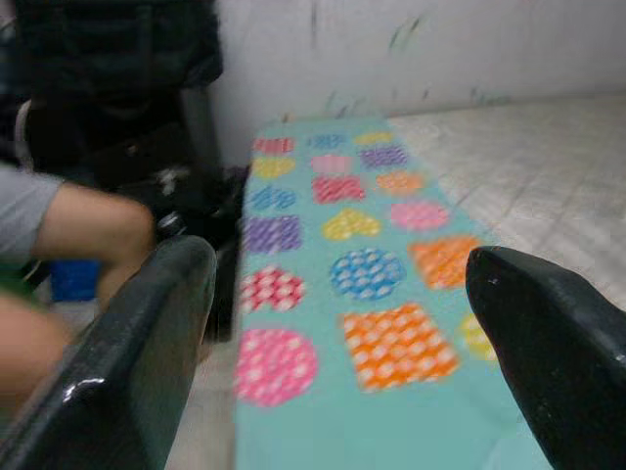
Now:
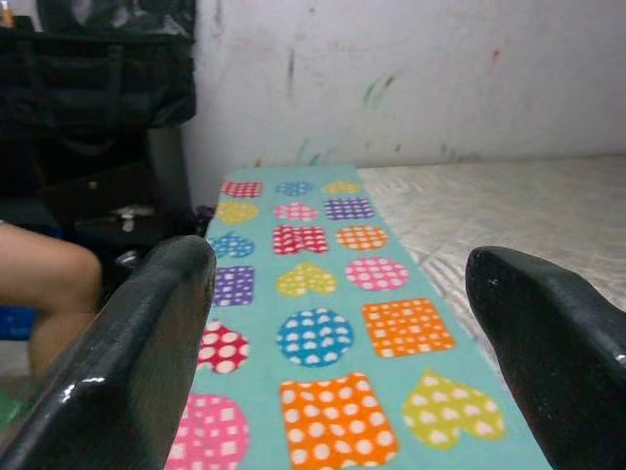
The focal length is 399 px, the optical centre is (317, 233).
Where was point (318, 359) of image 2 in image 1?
[372, 293]
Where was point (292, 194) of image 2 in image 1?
[325, 146]
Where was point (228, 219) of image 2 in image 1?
[265, 175]
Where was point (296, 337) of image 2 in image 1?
[348, 275]
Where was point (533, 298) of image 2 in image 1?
on the gripper
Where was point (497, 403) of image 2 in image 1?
hidden
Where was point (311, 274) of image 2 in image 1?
[354, 219]
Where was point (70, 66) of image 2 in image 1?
[103, 29]
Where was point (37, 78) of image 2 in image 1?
[73, 44]
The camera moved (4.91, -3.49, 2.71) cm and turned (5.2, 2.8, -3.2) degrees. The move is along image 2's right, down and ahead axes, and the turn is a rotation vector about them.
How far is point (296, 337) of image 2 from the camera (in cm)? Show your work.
Same point in image 1: (348, 275)
Lens distortion: small
With the camera's turn undone = (348, 275) rotated by (-5.2, -2.8, 3.2) degrees = (325, 313)
Parallax in x = 325 - 296 = 29 px
Pixels from centre = 325 - 317 = 8 px
Depth = (focal length * move right - pixels from centre * move ahead) / parallax = (399 * 4.91 - 8 * 2.71) / 29 = (1959.09 - 21.68) / 29 = 1937.41 / 29 = 66.8 cm
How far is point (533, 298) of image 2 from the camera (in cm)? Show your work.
Same point in image 1: it moves with the camera, so can't triangulate
Depth by eye ≈ 7.5 cm
